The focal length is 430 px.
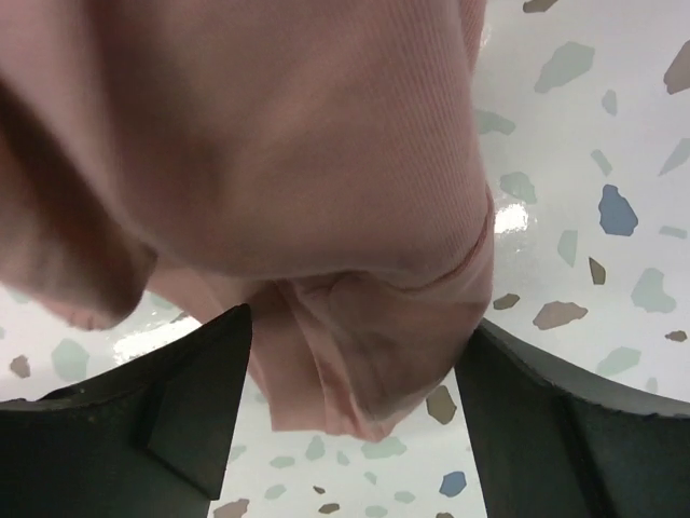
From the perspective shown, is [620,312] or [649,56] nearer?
[649,56]

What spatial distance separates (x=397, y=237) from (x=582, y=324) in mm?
124

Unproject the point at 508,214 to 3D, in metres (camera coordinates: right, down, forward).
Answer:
(0.057, -0.019, 0.155)

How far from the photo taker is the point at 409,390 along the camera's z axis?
128 millimetres

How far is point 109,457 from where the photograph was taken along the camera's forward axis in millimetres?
64

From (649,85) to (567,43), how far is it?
3.2 centimetres

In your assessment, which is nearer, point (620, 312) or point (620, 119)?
point (620, 119)

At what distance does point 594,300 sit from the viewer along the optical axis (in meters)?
0.166

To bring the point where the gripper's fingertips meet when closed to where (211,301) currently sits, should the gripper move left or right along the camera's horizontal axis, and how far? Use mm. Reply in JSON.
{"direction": "left", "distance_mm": 54}

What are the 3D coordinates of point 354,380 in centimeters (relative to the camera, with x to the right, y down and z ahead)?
(0.0, 3.5, 12.9)

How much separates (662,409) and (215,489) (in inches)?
4.08

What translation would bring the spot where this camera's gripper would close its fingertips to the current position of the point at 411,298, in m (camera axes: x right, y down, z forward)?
(0.015, -0.010, -0.046)

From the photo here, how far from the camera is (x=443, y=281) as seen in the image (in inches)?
3.79

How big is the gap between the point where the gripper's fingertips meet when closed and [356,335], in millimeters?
33

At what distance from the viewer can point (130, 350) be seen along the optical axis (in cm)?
17.5

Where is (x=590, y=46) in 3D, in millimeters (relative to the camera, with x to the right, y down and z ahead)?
(77, -71, 137)

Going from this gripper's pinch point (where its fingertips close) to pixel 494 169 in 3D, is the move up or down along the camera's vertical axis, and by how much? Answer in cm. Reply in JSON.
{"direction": "up", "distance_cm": 5.2}

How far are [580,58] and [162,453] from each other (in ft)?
0.535

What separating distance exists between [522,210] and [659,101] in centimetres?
5.6

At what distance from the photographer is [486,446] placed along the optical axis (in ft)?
0.364

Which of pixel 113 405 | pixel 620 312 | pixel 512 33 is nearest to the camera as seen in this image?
pixel 113 405

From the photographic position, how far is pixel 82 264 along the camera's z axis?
84 mm

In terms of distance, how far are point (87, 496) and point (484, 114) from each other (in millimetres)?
146

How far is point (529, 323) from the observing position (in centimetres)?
17.0

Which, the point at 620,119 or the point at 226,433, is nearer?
the point at 226,433

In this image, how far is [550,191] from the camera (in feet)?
0.501

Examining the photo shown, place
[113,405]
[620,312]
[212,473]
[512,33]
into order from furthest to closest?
[620,312]
[512,33]
[212,473]
[113,405]
